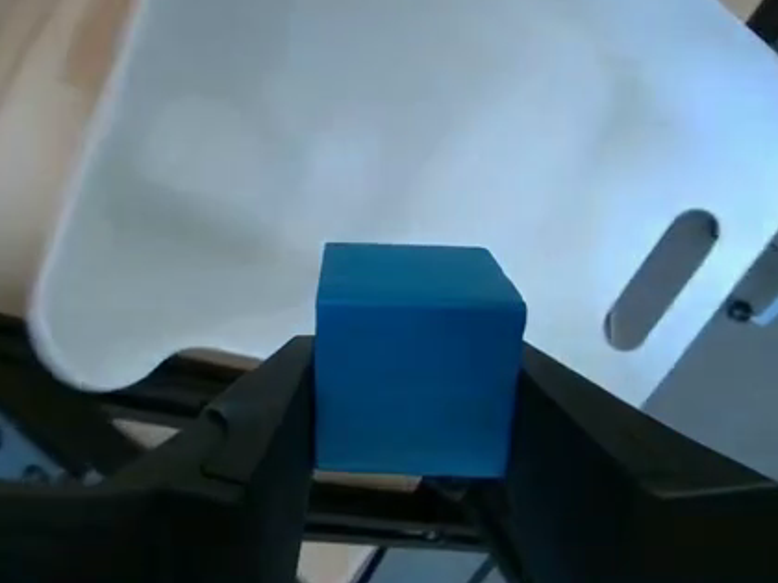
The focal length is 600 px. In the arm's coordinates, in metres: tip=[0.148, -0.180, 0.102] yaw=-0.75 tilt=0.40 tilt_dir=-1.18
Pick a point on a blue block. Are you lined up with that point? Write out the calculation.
Blue block: at (417, 359)
Where the gripper would land: (408, 367)
Gap right in the image ≈ -0.006 m
Gap up in the image ≈ 0.014 m
Image right, in the arm's axes = (cos(yaw), sin(yaw)) = (cos(-0.75), sin(-0.75)) = (0.732, -0.682)
Image up, in the arm's axes = (-sin(yaw), cos(yaw)) = (0.682, 0.732)
Move = gap right * image right + gap up * image up = -0.006 * (0.732, -0.682) + 0.014 * (0.682, 0.732) = (0.005, 0.014) m
New position = tip + move = (0.148, -0.180) + (0.005, 0.014) = (0.153, -0.166) m
Length of the move = sqrt(0.005^2 + 0.014^2) = 0.015 m
Lined up (within 0.02 m)? 0.015 < 0.02, so yes
